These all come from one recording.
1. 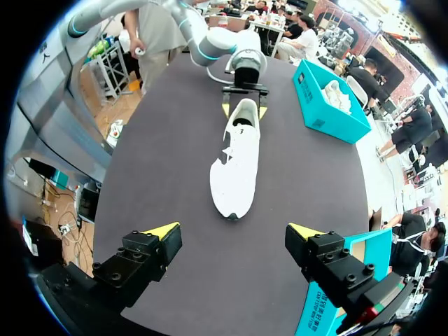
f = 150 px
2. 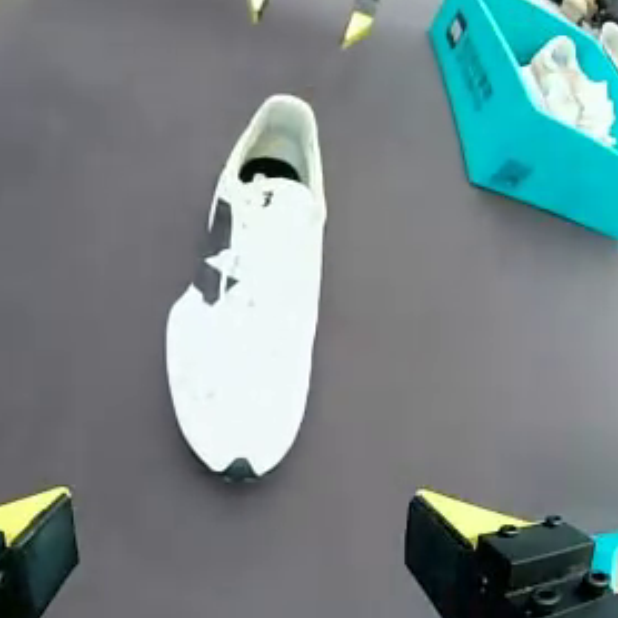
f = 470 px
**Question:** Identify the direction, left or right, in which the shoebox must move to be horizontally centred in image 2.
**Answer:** left

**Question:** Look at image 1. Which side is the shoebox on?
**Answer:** right

